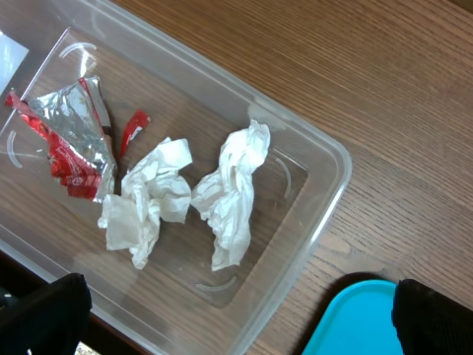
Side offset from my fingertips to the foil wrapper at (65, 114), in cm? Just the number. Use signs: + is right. -17.2
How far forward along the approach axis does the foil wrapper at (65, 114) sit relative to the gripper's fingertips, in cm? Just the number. 23.4
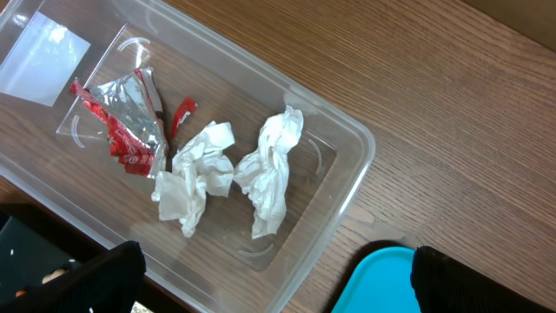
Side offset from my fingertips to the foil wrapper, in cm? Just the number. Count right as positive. -17.2
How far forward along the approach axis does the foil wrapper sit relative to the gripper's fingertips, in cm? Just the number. 23.4
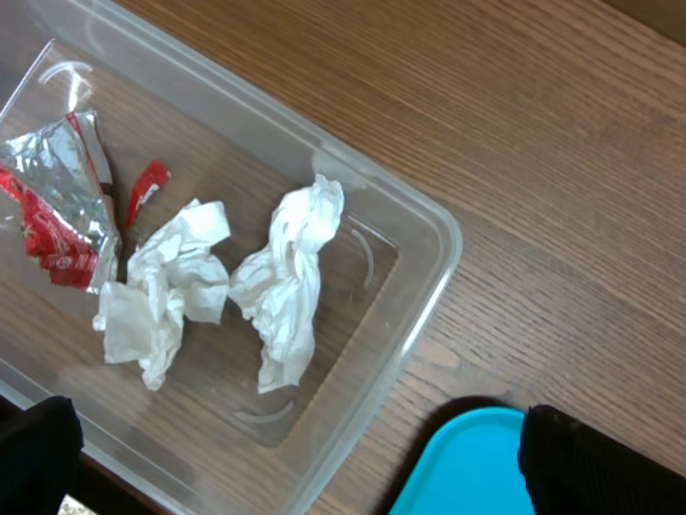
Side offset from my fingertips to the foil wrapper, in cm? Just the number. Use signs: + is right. -17.0
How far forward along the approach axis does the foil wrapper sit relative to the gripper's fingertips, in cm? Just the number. 23.4
